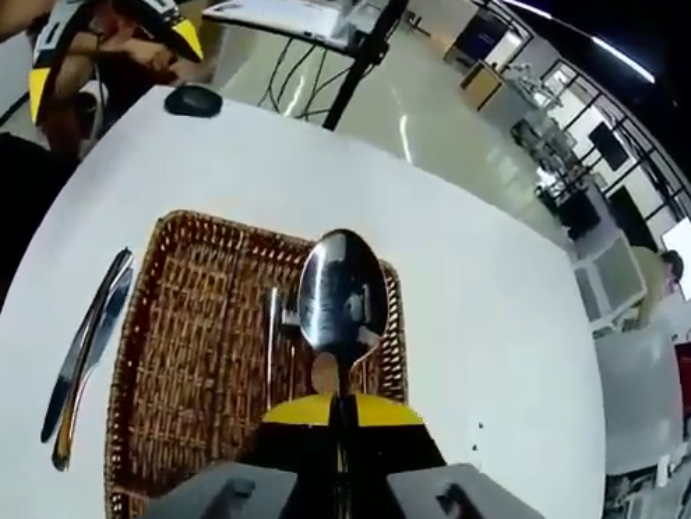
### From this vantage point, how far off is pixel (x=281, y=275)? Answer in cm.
That's 31.9 centimetres.

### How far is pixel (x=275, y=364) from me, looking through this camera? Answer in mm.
It's roughly 267 millimetres from the lens.

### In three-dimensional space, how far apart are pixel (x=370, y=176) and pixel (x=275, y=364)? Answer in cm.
Somewhere around 34.6 centimetres.

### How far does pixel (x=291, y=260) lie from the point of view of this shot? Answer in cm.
Somewhere near 32.9 centimetres.

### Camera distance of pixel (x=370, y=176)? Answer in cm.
I'd estimate 48.7 centimetres.

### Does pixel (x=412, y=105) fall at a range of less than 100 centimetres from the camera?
No

